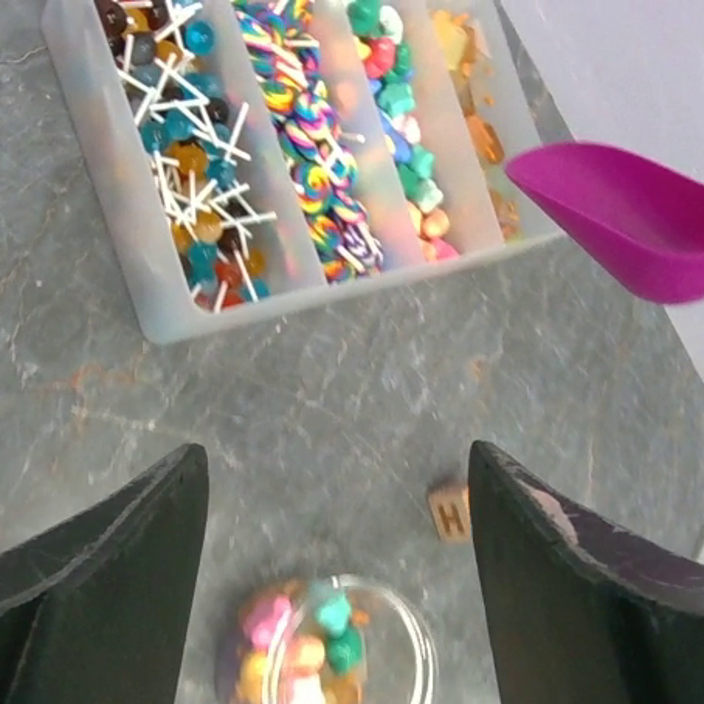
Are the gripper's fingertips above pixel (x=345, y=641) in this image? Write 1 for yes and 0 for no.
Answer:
1.
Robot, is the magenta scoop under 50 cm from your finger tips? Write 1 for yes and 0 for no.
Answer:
1
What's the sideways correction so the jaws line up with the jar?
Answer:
With respect to the gripper tips, the lateral displacement of the jar is 0.6 cm to the left.
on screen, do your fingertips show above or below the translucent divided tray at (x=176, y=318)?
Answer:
In the 2D image, the fingertips are below the translucent divided tray at (x=176, y=318).
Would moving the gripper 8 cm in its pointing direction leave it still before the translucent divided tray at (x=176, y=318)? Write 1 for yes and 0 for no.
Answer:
1
